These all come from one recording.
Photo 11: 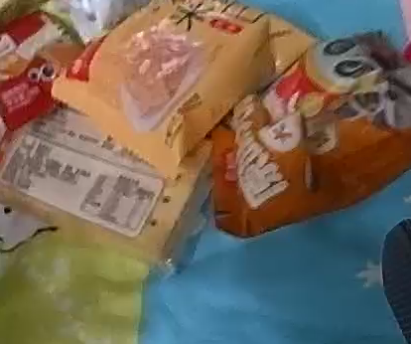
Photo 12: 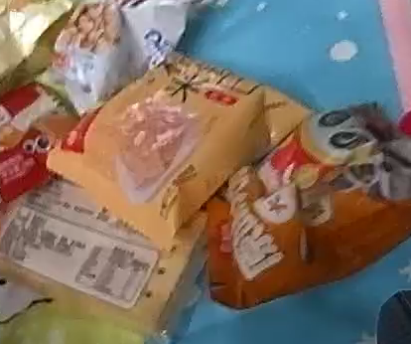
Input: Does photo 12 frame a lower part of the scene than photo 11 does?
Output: No.
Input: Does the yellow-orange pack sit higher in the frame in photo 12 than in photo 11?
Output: No.
